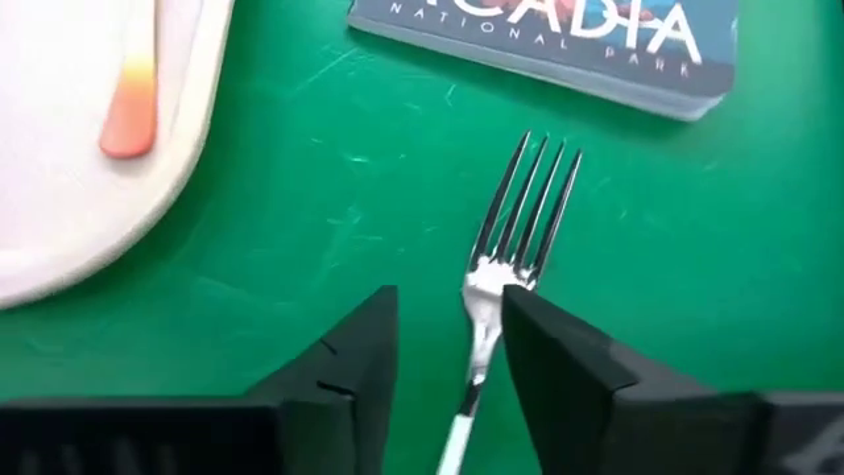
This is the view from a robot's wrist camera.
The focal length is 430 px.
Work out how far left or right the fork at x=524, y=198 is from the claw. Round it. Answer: Right by 1 inch.
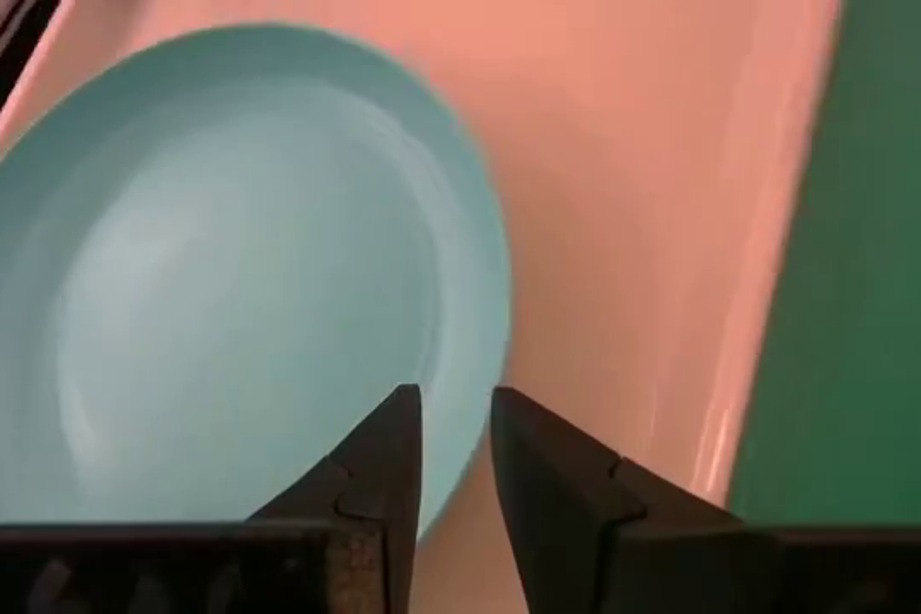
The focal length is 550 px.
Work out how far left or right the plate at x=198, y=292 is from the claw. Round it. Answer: Left by 4 inches.
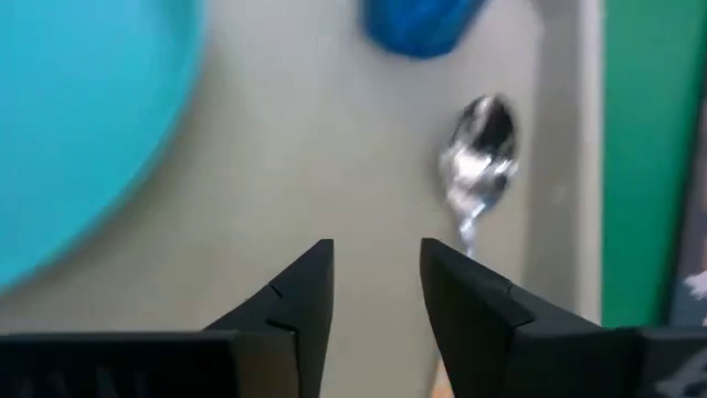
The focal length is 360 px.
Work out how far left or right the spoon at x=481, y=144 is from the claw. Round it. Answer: Right by 2 inches.
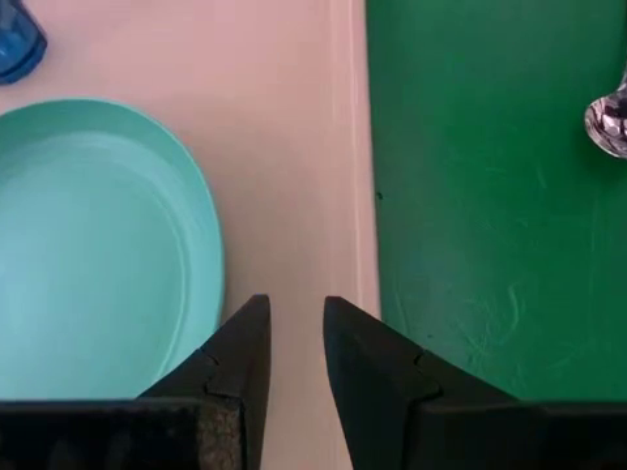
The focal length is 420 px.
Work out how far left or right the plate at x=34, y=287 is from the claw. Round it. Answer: Left by 6 inches.
